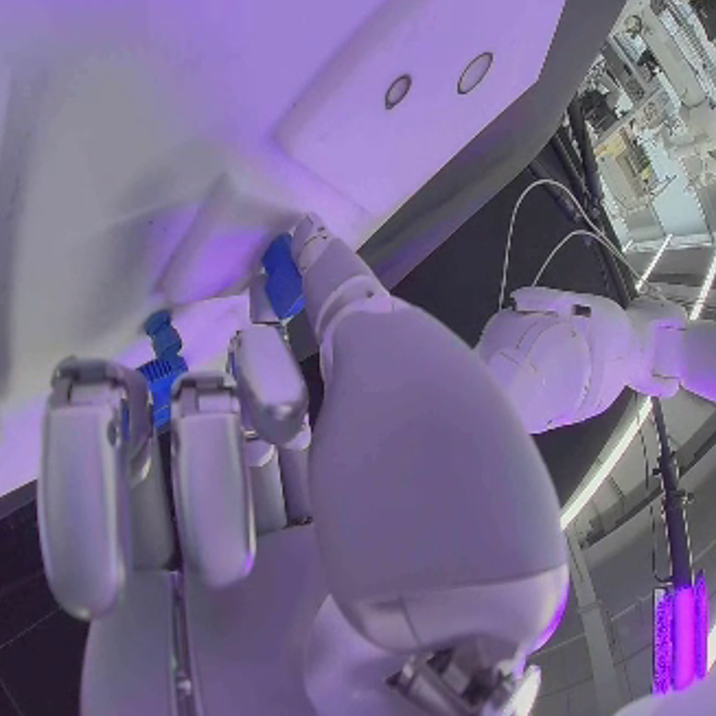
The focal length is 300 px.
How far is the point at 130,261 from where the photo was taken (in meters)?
0.076

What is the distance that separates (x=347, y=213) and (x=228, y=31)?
0.122 meters

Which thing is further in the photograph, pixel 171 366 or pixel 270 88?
pixel 171 366

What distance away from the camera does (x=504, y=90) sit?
0.479ft

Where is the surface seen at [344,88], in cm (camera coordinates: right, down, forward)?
(-0.3, -6.9, 7.9)

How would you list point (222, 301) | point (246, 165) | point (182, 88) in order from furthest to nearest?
point (222, 301) → point (246, 165) → point (182, 88)

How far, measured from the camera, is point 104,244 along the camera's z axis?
6.2cm

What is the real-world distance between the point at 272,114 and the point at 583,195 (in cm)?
77.4

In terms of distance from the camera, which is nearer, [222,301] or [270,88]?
[270,88]

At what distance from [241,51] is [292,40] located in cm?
1.4

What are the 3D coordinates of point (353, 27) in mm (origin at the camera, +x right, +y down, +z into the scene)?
(0, -74, 63)

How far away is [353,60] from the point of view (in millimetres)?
73

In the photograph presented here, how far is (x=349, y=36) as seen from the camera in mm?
65

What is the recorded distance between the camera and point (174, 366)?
0.119m

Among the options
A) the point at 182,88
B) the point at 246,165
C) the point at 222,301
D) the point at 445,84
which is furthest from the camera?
the point at 222,301

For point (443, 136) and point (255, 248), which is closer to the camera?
point (255, 248)

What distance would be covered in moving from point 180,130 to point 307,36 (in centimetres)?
3.9

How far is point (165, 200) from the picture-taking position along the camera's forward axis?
0.070m

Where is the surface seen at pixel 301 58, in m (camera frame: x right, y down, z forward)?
(-0.015, -0.067, 0.065)

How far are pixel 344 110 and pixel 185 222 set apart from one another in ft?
0.207

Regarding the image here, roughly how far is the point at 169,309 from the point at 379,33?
0.122m

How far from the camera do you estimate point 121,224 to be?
63mm

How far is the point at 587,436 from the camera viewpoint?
106.7cm
